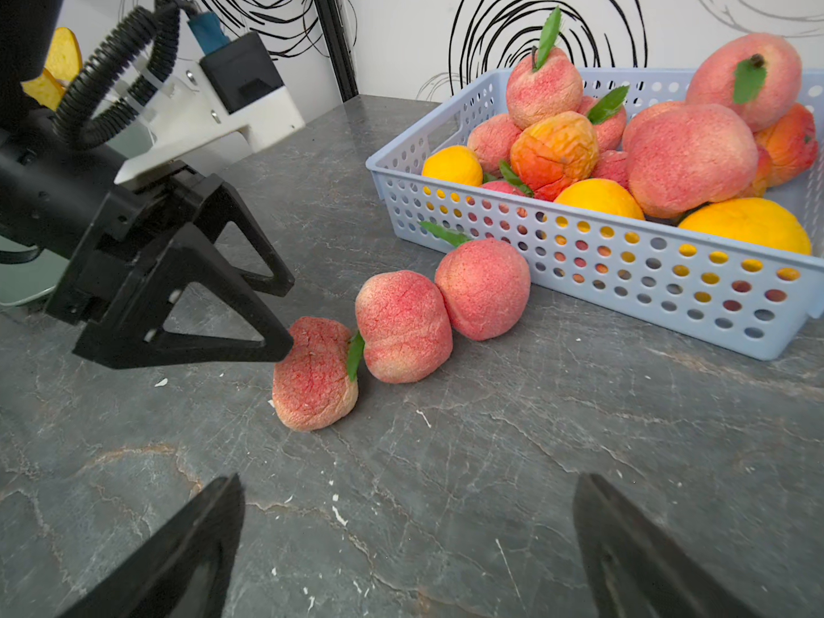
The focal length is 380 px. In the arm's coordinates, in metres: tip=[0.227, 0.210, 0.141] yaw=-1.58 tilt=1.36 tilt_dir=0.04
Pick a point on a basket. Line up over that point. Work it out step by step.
Basket: pixel (641, 279)
Spot straight below the gripper: below the picture
Offset right in the picture: about 0.136 m
Offset up in the picture: about 0.154 m
Picture right, in the arm's axes = (cos(yaw), sin(yaw)) = (cos(-1.58), sin(-1.58)) = (-0.009, -1.000)
Picture up, in the arm's axes = (-sin(yaw), cos(yaw)) = (1.000, -0.009)
Move = offset right * picture right + offset up * picture up = 0.136 * (-0.009, -1.000) + 0.154 * (1.000, -0.009) = (0.153, -0.137) m
Target = tip + move = (0.227, 0.210) + (0.153, -0.137) = (0.380, 0.073) m
Distance to move = sqrt(0.153^2 + (-0.137)^2) = 0.205 m
Lined up before moving (within 0.02 m)? 0.205 >= 0.02, so no
